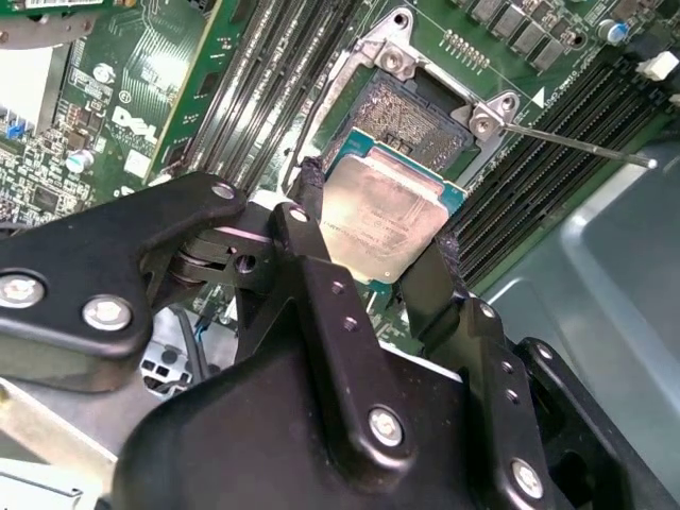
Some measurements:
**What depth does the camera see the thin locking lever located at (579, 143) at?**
0.135 metres.

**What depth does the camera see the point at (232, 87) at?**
0.173 metres.

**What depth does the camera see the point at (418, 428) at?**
0.074 metres.

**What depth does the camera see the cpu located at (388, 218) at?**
0.144 metres.

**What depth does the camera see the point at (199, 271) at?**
0.100 metres.

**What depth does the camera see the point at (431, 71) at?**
0.163 metres.

